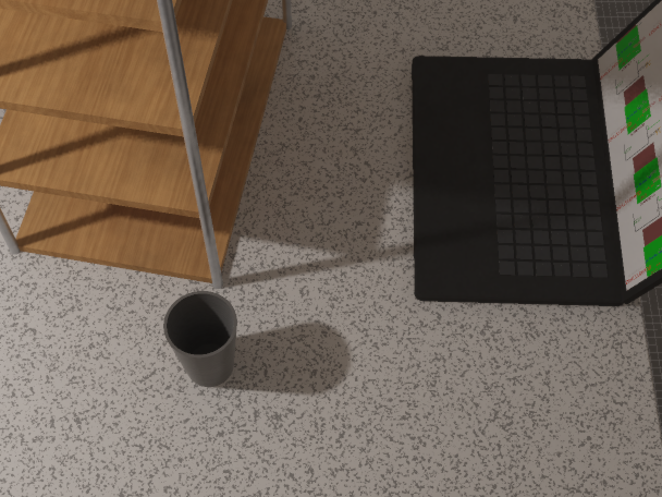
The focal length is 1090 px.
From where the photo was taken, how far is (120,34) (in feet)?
3.116

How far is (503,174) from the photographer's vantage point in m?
1.192

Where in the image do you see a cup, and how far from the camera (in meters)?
(203, 334), 1.085 meters

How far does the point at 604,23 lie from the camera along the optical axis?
2.254m

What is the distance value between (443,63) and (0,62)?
53.8cm

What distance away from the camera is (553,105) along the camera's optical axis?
123.9 centimetres

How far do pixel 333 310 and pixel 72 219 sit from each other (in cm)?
29.9

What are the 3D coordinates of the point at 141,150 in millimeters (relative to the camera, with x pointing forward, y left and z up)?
(1049, 184, 94)

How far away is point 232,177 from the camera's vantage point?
3.912 feet

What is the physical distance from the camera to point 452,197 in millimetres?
1178

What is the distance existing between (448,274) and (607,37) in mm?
1275

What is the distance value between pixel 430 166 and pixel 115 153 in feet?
1.153

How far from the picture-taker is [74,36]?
0.949 meters

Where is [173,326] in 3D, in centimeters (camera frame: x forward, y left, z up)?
(103.4, 14.9, -7.4)

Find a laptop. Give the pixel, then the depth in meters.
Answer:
[583, 160], 1.201 meters

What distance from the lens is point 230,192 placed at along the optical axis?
3.880 feet
